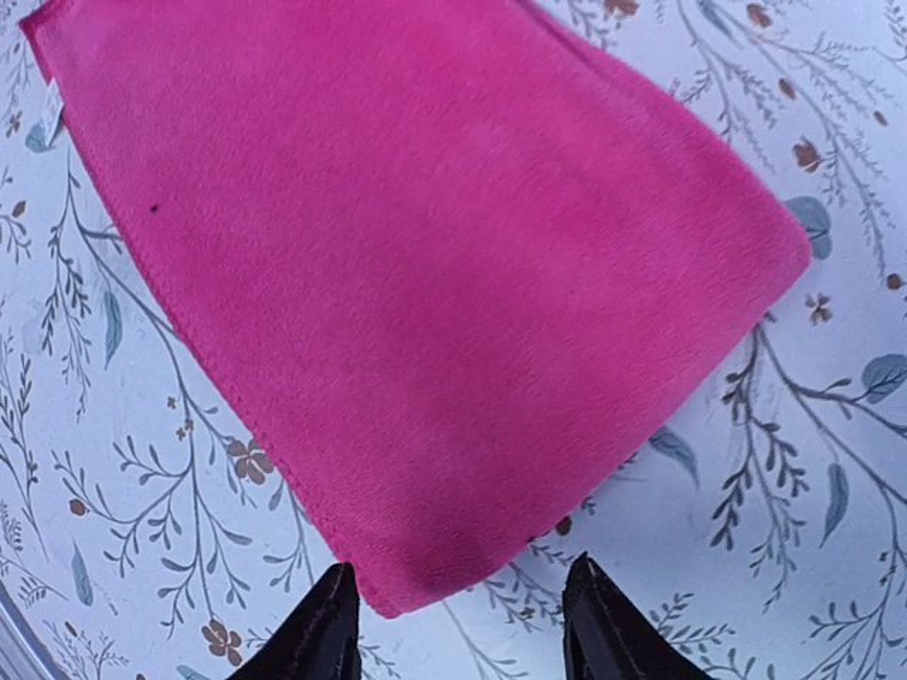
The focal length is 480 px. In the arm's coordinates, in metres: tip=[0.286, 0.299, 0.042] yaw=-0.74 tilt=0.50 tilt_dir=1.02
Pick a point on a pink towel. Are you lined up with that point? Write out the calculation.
Pink towel: pixel (455, 255)
Going straight down, the gripper lands at: (473, 538)
Gap right in the image ≈ -0.002 m
Gap up in the image ≈ 0.075 m
Image right, in the arm's axes = (cos(yaw), sin(yaw)) = (cos(-0.74), sin(-0.74)) = (0.738, -0.674)
Image up, in the arm's axes = (-sin(yaw), cos(yaw)) = (0.674, 0.738)
Move = gap right * image right + gap up * image up = -0.002 * (0.738, -0.674) + 0.075 * (0.674, 0.738) = (0.049, 0.057) m
New position = tip + move = (0.286, 0.299) + (0.049, 0.057) = (0.335, 0.356) m
Distance to move = sqrt(0.049^2 + 0.057^2) = 0.075 m
Lined up (within 0.02 m)? 0.075 >= 0.02, so no
